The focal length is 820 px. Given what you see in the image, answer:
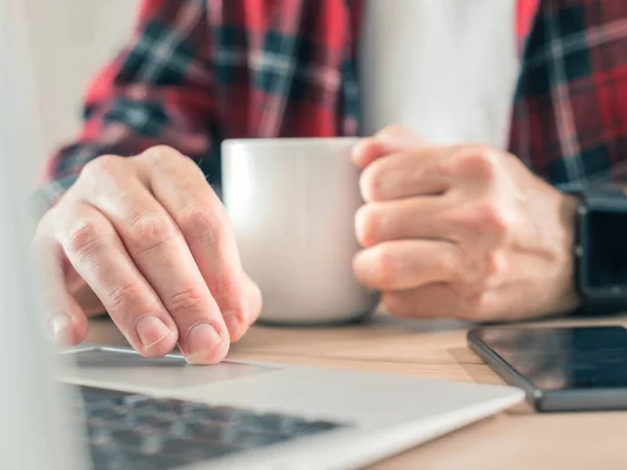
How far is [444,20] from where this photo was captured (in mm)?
898

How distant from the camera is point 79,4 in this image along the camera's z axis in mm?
569

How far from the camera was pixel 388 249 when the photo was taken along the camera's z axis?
50 centimetres

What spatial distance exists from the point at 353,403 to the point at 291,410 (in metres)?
0.02

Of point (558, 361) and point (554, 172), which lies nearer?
point (558, 361)

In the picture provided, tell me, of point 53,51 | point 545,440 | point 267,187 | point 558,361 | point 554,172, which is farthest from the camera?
point 554,172

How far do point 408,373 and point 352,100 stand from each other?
0.60 m

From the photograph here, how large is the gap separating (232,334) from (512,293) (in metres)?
0.21

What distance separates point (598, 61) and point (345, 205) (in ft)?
1.55

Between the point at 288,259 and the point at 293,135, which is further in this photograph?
the point at 293,135

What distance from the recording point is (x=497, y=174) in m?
0.53

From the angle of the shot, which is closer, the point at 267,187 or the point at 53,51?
the point at 53,51

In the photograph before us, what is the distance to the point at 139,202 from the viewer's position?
1.37 ft

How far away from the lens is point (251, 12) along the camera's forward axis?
96 centimetres

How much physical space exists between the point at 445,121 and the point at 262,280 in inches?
18.4

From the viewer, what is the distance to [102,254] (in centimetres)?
39

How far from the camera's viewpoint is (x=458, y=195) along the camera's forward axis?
518 mm

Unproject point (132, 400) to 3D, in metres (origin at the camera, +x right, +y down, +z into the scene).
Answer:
(-0.06, 0.06, 0.28)

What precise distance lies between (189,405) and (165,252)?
138 mm

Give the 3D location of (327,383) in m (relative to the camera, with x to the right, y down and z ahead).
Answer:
(0.01, 0.06, 0.32)

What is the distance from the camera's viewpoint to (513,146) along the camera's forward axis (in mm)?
877

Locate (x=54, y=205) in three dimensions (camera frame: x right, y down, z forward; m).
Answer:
(-0.07, -0.01, 0.23)

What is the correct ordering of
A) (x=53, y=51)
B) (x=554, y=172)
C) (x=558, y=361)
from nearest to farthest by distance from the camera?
(x=53, y=51)
(x=558, y=361)
(x=554, y=172)
